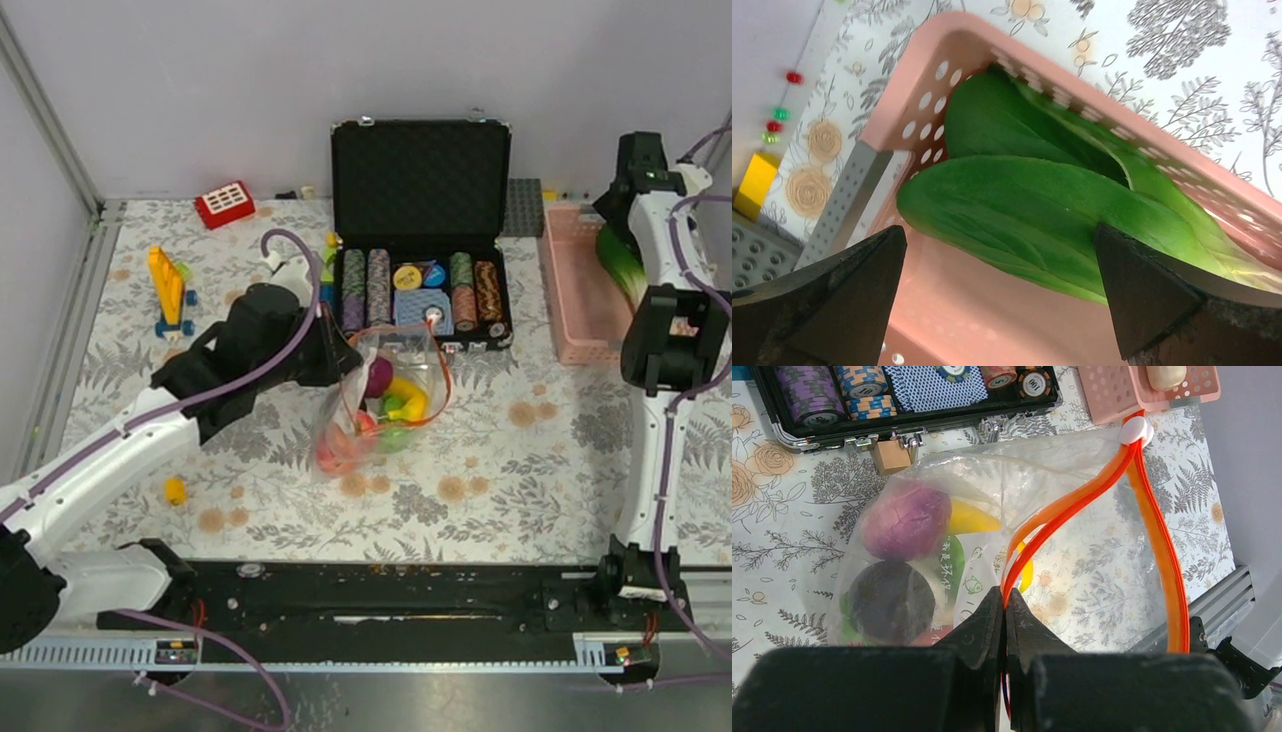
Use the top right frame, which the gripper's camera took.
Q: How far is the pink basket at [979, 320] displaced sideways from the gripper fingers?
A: left 0.6 inches
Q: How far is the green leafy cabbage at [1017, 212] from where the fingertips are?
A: 0.6 inches
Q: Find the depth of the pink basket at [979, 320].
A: 9.1 inches
